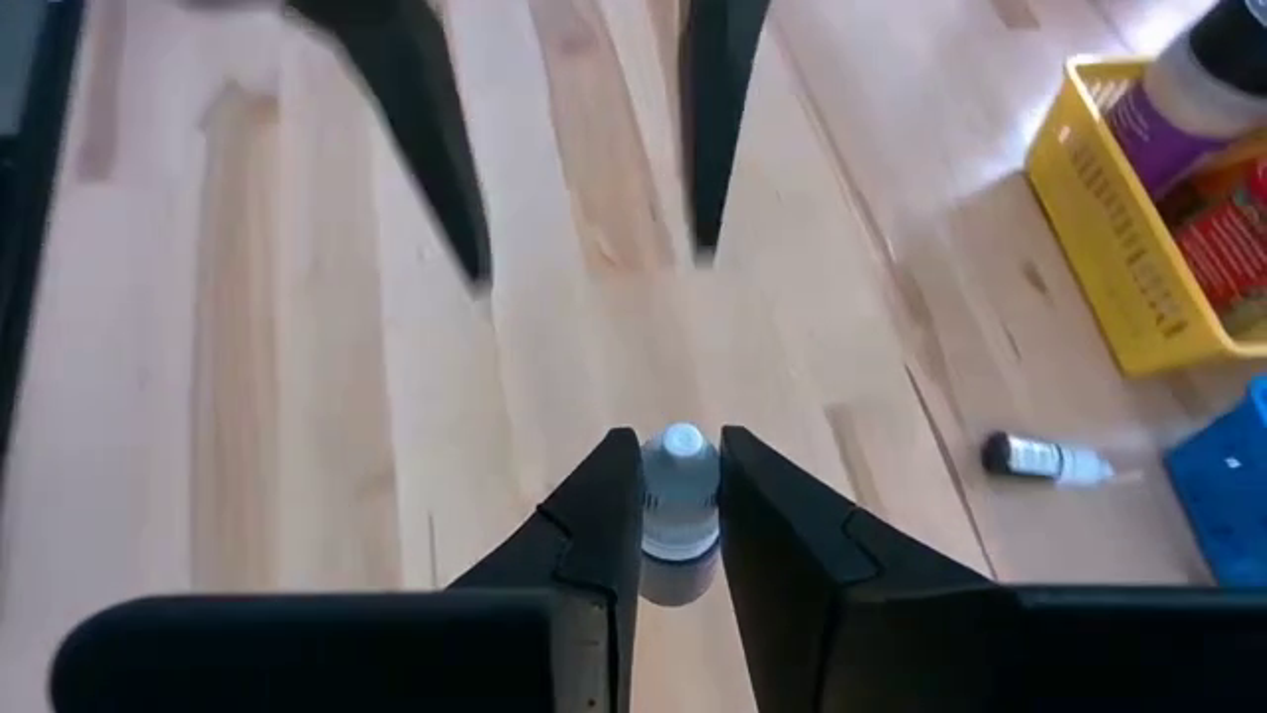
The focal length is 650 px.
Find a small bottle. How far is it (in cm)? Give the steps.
Position in the image: (1014, 456)
Edges: (982, 450), (1114, 475)
Size in pixels = sqrt((1114 - 982)^2 + (475 - 450)^2) = 134 px
True size ≈ 5.3 cm
Depth = focal length * true size / size in pixels = 650 * 5.3 / 134 = 25.7 cm
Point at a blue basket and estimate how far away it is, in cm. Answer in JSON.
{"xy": [1216, 464], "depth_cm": 24.7}
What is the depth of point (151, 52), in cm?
32.9
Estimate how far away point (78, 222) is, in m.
0.285
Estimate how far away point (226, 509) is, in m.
0.239
